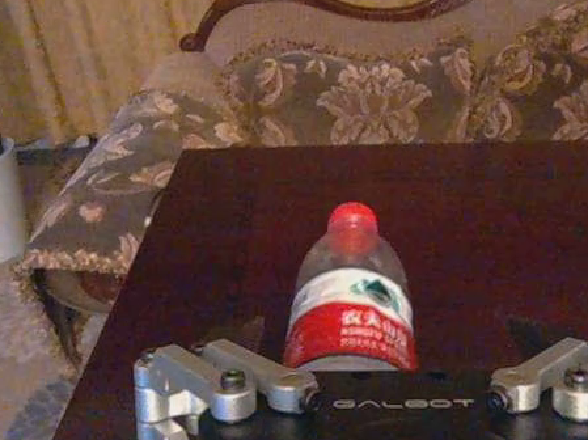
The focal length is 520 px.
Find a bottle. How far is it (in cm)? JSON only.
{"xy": [351, 308], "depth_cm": 23.8}
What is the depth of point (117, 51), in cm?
205.8
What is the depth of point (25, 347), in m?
1.35
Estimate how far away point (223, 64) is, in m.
1.50
